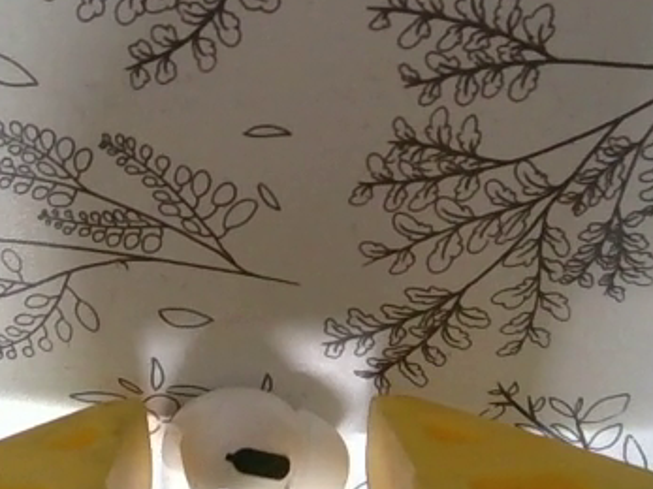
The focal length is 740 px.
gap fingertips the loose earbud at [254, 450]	0.5 cm.
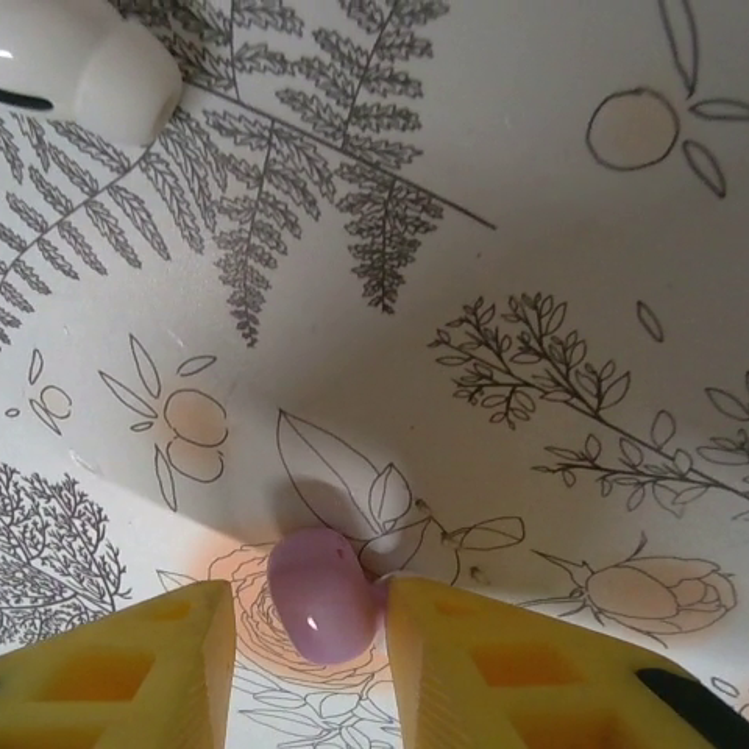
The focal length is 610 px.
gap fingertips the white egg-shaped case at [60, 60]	7.9 cm.
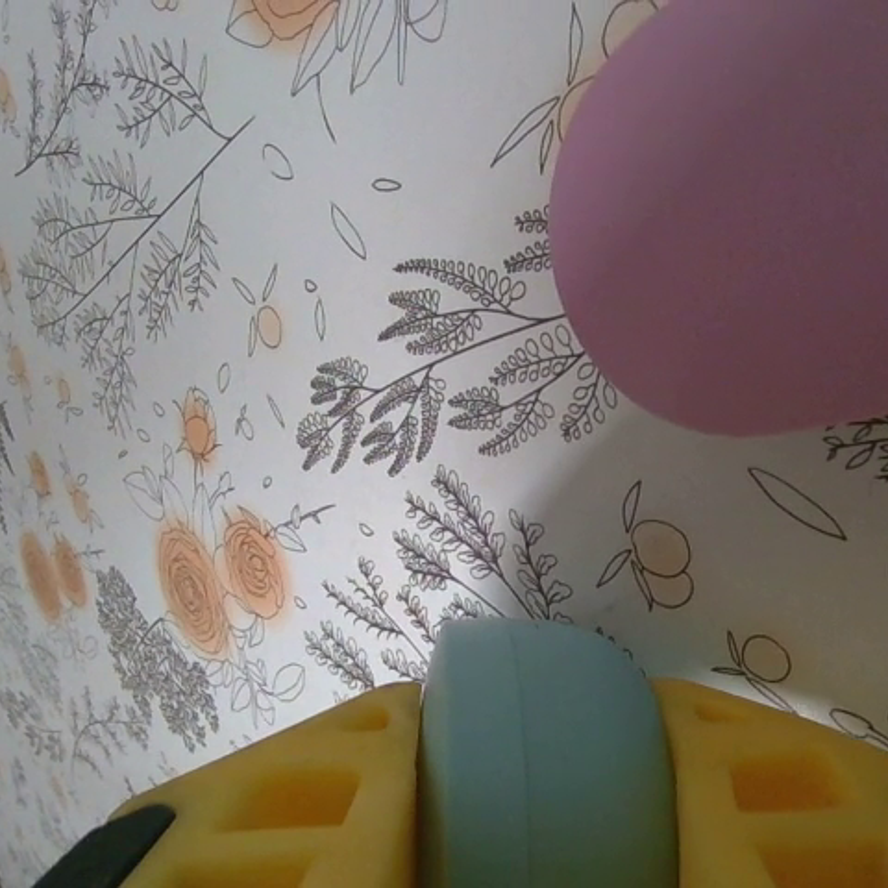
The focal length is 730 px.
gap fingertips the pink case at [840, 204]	7.0 cm.
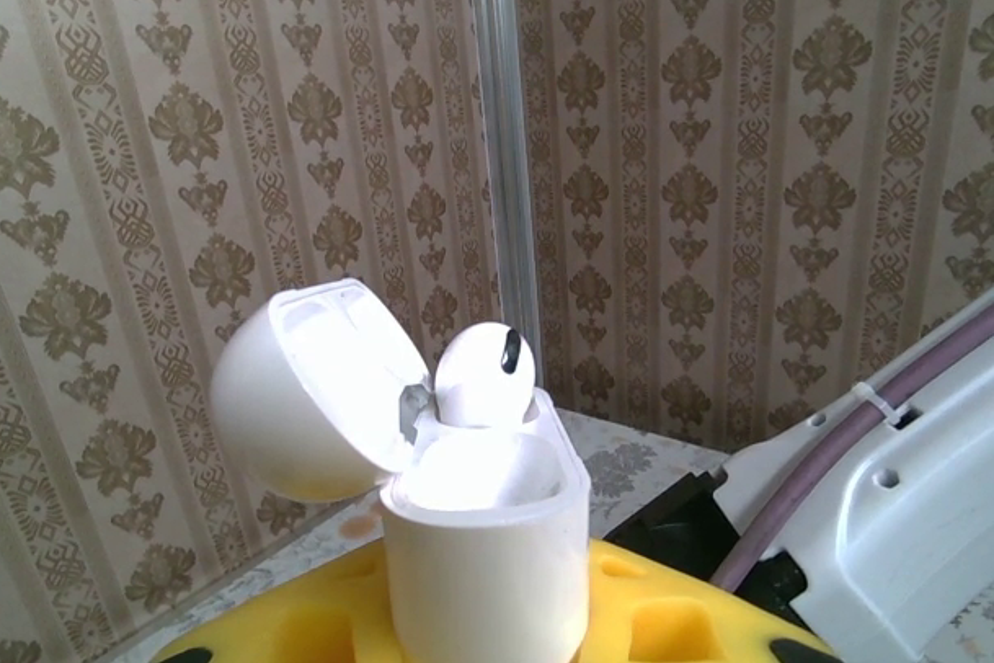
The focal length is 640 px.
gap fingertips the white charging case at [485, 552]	4.0 cm.
